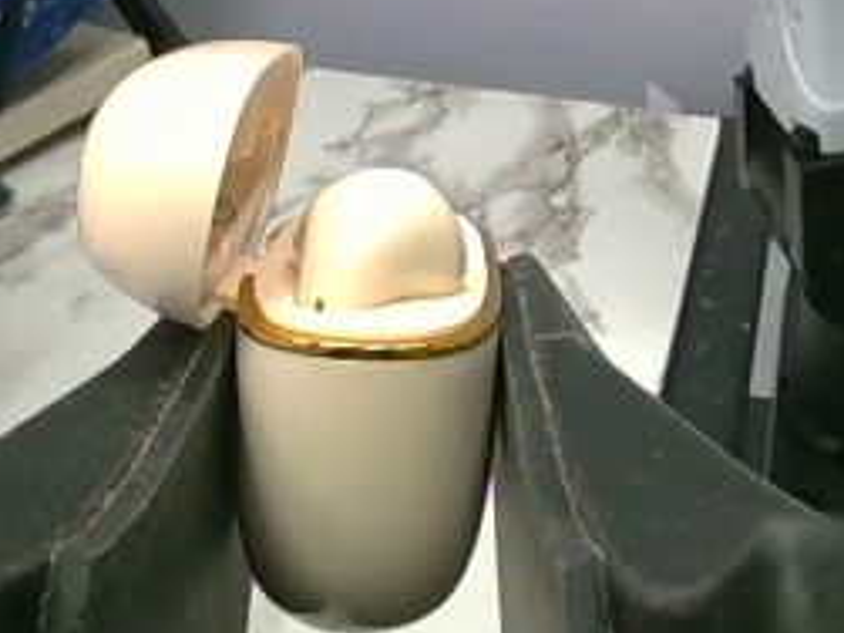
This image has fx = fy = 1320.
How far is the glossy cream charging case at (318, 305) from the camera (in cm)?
11.5
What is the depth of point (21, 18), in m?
0.66
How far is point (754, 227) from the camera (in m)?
0.64
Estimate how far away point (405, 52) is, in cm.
82.8
